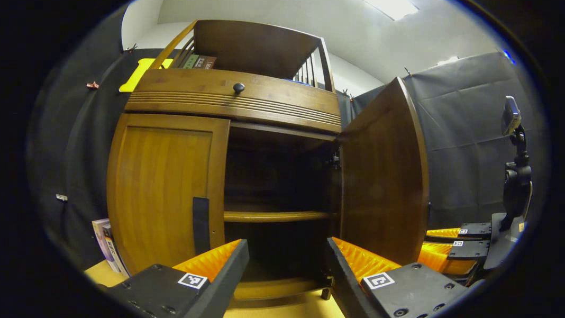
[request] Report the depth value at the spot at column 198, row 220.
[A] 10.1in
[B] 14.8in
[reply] [A] 10.1in
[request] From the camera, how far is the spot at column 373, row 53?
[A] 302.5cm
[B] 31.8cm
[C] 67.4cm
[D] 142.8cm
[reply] [D] 142.8cm
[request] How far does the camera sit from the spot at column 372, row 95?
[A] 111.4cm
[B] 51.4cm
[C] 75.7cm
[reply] [A] 111.4cm
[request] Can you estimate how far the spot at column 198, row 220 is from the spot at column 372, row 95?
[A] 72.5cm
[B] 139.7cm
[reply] [B] 139.7cm
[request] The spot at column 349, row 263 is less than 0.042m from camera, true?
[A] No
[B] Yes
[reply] [A] No
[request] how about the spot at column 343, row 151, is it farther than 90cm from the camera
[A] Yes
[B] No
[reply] [B] No
